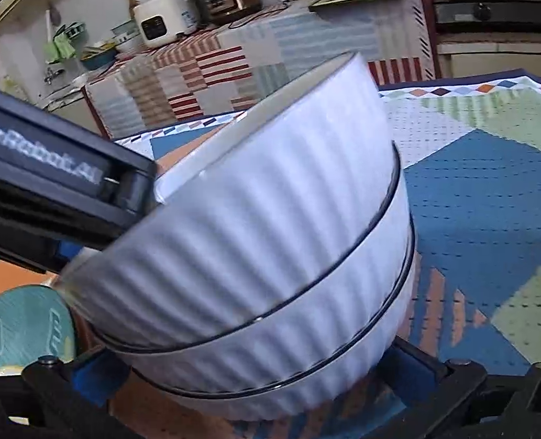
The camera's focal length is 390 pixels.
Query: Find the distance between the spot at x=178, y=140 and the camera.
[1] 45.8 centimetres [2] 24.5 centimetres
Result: 1
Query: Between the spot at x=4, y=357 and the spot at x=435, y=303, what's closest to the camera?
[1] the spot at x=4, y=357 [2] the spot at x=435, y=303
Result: 2
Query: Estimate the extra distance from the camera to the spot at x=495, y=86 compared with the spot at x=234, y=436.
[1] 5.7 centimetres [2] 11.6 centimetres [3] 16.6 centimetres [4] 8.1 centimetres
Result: 3
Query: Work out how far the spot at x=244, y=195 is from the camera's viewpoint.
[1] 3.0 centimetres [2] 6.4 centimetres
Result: 2
